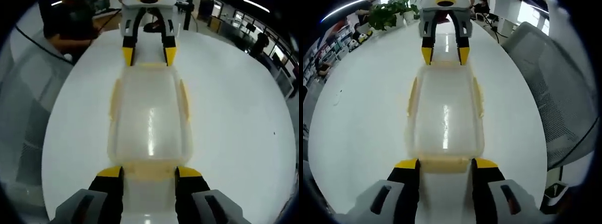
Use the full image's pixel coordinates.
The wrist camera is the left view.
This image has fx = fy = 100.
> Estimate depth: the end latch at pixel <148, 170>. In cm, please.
11.4
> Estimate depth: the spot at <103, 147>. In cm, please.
12.9
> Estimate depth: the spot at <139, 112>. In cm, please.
15.3
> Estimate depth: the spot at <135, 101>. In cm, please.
16.2
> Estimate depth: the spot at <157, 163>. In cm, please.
11.8
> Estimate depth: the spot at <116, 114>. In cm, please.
15.2
